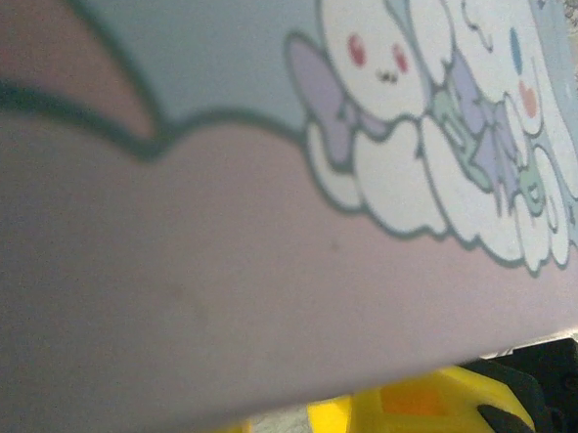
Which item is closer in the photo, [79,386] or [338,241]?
[79,386]

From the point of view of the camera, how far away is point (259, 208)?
4.6 cm

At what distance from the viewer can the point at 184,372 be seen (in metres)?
0.039

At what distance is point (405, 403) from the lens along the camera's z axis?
0.070 metres

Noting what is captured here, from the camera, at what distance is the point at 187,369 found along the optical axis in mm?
39

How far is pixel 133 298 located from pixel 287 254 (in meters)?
0.019

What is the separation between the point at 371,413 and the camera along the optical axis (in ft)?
0.212

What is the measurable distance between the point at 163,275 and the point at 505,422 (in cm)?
5.5

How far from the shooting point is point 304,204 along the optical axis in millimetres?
50

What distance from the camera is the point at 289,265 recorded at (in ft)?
0.157

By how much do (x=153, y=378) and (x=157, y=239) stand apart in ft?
0.044

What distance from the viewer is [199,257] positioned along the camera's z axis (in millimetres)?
40

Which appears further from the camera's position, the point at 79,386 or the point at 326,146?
the point at 326,146

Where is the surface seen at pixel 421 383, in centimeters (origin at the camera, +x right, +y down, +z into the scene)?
(2.5, 3.1, 7.1)

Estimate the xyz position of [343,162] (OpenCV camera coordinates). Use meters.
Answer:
(0.008, -0.008, 0.056)

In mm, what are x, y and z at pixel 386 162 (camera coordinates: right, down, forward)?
(16, -9, 62)

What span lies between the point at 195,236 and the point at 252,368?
0.055 ft

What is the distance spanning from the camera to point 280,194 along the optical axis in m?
0.048
